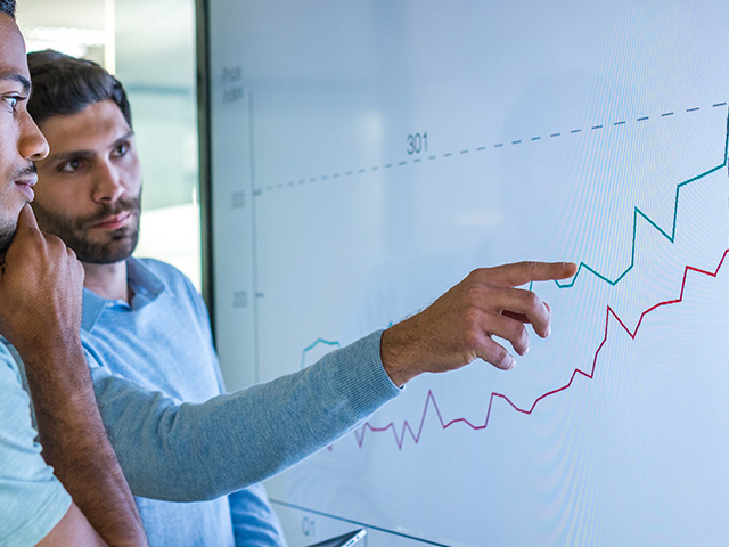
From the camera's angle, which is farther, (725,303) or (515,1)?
(515,1)

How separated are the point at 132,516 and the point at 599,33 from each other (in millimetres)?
707

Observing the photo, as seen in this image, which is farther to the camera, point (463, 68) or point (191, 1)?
point (191, 1)

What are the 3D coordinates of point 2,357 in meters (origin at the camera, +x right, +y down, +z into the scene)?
(-0.27, 0.06, 0.77)

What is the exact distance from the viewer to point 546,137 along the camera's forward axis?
124 centimetres

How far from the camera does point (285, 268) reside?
5.87 feet

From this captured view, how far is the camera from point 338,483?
5.50 ft

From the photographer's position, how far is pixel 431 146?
143cm

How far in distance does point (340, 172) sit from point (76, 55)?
0.80 m

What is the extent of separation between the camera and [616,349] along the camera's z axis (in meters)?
1.17

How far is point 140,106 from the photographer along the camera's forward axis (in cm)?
213

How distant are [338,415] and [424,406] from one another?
1.36 ft

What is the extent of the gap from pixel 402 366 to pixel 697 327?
298mm

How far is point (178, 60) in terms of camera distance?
208cm

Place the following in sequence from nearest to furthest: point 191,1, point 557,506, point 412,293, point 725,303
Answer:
point 725,303, point 557,506, point 412,293, point 191,1

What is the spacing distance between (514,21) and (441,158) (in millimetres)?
207

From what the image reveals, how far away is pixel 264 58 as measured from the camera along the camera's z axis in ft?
6.11

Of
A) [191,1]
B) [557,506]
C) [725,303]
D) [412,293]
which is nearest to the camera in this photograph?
[725,303]

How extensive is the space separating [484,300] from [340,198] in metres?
0.68

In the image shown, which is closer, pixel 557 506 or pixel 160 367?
pixel 557 506

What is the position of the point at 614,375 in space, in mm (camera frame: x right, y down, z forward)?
(271, 111, 1176)

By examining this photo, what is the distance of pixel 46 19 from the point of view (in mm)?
2101

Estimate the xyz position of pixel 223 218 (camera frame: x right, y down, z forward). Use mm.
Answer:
(-266, -104, 2002)
